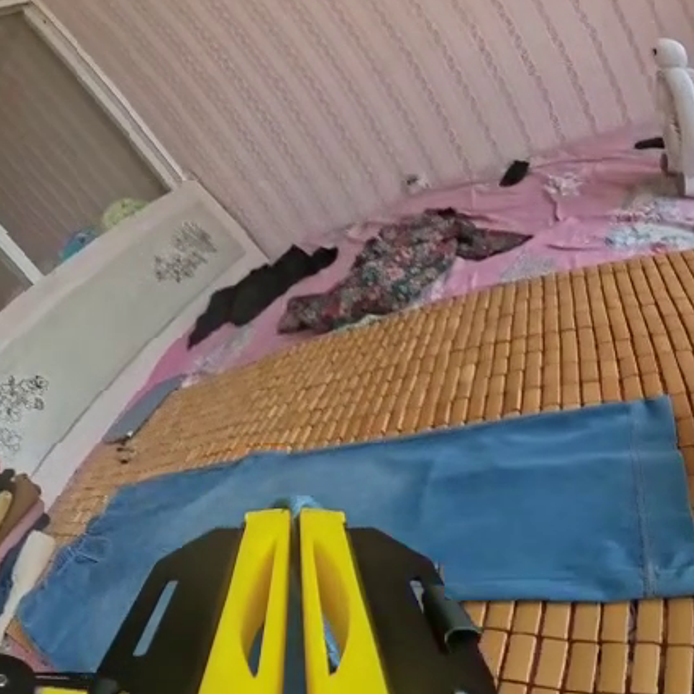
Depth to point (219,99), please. 77.3 in
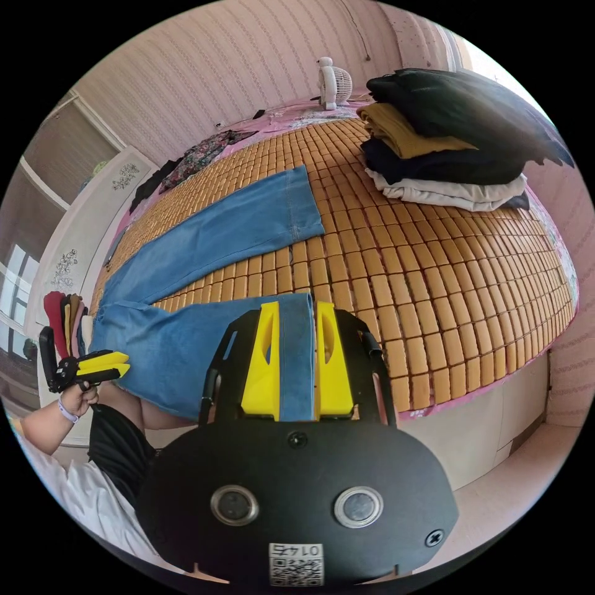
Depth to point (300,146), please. 15.2 in
